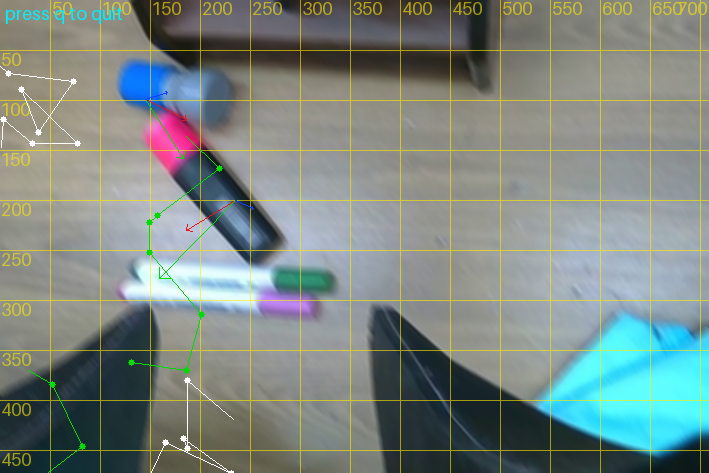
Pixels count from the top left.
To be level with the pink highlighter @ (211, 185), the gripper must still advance 7.5 inches.
